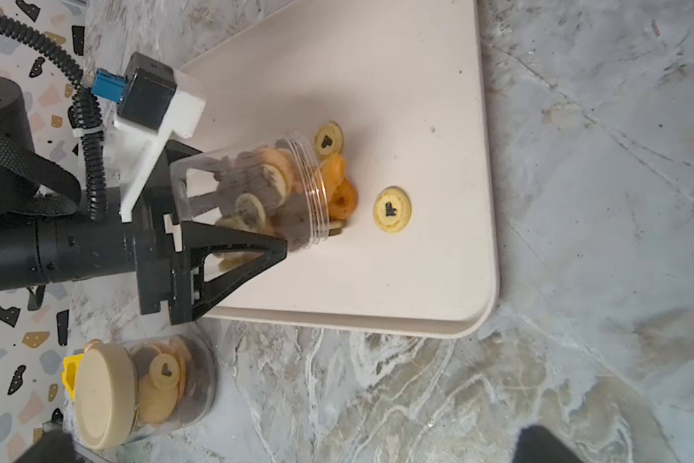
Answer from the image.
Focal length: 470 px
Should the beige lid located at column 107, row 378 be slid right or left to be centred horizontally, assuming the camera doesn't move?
Right.
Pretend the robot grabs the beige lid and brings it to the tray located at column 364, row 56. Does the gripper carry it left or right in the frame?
Right.
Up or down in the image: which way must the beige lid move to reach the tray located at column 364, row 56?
Up.
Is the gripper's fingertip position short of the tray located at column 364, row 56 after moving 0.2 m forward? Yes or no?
Yes.
